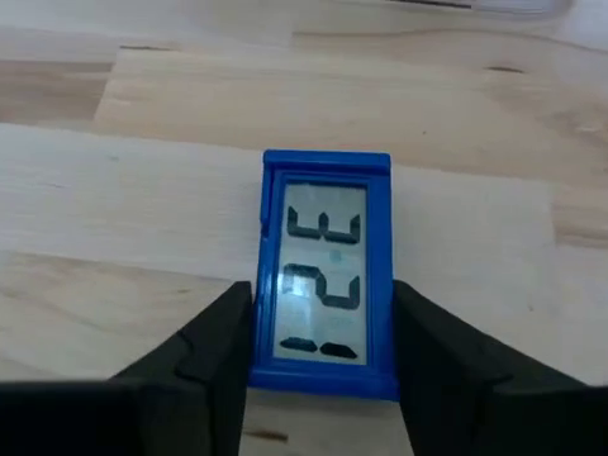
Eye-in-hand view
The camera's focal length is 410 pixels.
Compute the depth of the point at [400, 138] in camera coordinates.
(a) 0.067 m
(b) 0.131 m
(b)
Distance of the point at [400, 138] relative to the grey number display seen at [328, 271]?
(a) 0.055 m
(b) 0.009 m
(c) 0.016 m
(d) 0.030 m
(a)
Which one is more in the foreground, the point at [248, 77] or the point at [56, 278]?
(a) the point at [56, 278]
(b) the point at [248, 77]
(a)
How far does the grey number display seen at [328, 271] lie from the point of view of this shot?
(a) 0.101 m
(b) 0.170 m
(c) 0.286 m
(a)
Is the point at [13, 288] farther from the camera than the point at [31, 63], or is it the other way around?
(a) the point at [13, 288]
(b) the point at [31, 63]
(b)
How far is the point at [331, 107] from me, looking through this camera?
(a) 0.282 m
(b) 0.195 m
(c) 0.135 m
(d) 0.409 m
(c)
